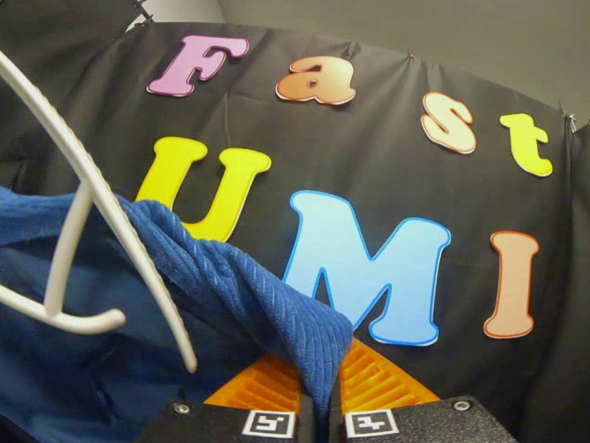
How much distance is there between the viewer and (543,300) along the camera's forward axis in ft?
1.65

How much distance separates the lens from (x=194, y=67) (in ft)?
2.50

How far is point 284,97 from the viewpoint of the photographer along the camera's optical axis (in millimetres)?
721

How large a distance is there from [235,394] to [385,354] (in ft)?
1.62

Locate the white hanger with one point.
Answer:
[69,216]

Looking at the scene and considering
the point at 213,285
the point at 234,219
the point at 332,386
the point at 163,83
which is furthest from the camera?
the point at 163,83

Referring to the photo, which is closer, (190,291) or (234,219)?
(190,291)

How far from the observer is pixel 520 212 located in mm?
578

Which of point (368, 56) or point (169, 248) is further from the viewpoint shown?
point (368, 56)

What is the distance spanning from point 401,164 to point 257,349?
23.98 inches

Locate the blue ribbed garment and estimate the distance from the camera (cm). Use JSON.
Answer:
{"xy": [172, 264], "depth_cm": 12.4}

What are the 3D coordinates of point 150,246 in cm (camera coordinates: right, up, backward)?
(-6.6, -1.4, -12.3)

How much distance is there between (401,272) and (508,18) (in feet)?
7.24

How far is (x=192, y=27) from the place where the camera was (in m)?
0.84

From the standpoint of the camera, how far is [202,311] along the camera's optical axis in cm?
13.2

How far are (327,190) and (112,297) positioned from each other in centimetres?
52.7

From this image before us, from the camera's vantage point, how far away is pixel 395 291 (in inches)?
20.70

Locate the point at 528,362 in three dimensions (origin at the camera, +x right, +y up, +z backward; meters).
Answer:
(0.539, -0.410, -0.464)

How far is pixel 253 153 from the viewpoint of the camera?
0.66 meters
